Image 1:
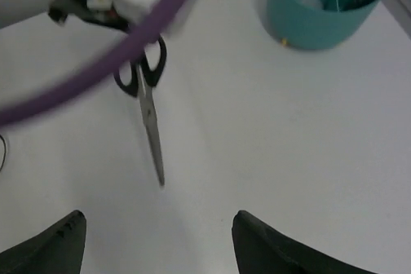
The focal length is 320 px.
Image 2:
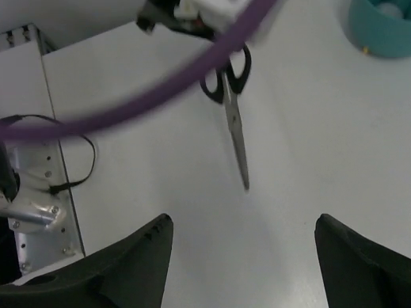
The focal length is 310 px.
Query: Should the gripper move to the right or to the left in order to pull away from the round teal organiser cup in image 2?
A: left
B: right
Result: A: left
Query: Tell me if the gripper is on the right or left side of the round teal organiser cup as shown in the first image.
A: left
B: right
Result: A: left
